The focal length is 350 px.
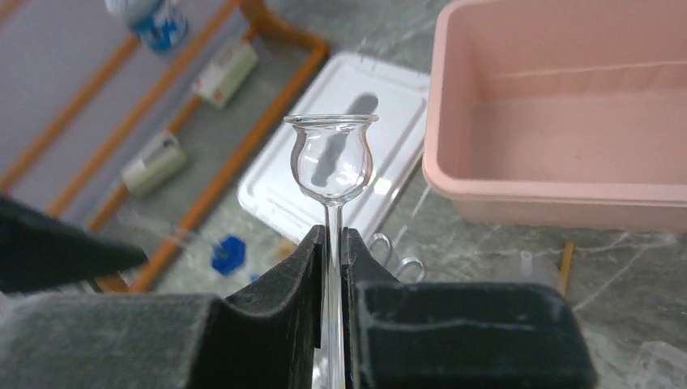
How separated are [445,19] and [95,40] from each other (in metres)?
0.468

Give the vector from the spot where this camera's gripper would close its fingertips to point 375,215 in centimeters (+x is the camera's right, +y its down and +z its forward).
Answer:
(3.7, 0.9, 28.0)

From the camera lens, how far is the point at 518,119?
43.1cm

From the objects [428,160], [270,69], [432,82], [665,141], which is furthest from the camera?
[270,69]

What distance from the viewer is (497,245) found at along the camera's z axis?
0.382m

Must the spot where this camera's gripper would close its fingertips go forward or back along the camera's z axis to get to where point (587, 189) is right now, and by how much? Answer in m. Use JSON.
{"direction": "forward", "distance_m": 0.099}

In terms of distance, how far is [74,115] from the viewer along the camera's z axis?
482 millimetres

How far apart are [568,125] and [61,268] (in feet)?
1.582

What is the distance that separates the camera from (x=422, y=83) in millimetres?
487

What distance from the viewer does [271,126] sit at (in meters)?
0.543

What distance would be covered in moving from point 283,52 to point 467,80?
0.343 m

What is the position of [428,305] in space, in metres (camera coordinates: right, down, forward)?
(0.008, 0.011, 0.034)

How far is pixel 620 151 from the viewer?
0.378 meters

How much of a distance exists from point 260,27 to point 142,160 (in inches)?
11.91

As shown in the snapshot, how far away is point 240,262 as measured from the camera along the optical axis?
1.555 feet

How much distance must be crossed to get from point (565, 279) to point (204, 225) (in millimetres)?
467

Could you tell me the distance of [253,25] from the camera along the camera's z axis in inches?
24.55

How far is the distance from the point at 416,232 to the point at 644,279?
22.2 cm

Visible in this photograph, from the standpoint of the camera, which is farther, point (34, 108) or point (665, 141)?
point (34, 108)

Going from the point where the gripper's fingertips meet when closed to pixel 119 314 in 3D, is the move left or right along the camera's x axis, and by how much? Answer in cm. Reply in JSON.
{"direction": "left", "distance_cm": 1.6}

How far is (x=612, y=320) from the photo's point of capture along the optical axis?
32.4 centimetres

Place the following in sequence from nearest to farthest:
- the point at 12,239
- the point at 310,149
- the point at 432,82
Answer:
the point at 310,149 → the point at 12,239 → the point at 432,82

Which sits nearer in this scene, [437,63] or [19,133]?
[437,63]

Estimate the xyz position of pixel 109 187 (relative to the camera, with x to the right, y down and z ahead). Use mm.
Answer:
(-393, -9, 571)

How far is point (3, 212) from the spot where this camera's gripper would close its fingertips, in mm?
164

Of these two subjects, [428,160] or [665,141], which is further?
[665,141]

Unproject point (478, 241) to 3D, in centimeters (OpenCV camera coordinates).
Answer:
(14.3, 5.4, 39.1)
